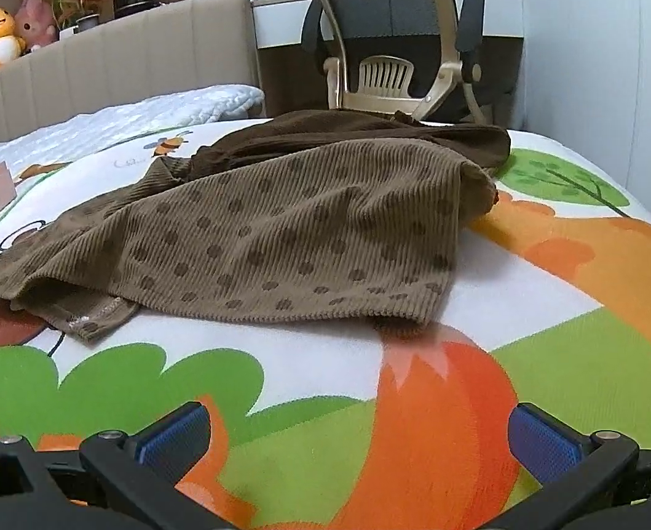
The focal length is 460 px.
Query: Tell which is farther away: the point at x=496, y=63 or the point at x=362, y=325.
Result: the point at x=496, y=63
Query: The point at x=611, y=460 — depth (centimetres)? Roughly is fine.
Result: 7 cm
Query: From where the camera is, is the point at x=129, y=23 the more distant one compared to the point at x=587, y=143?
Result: yep
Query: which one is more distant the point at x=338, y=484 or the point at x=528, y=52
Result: the point at x=528, y=52
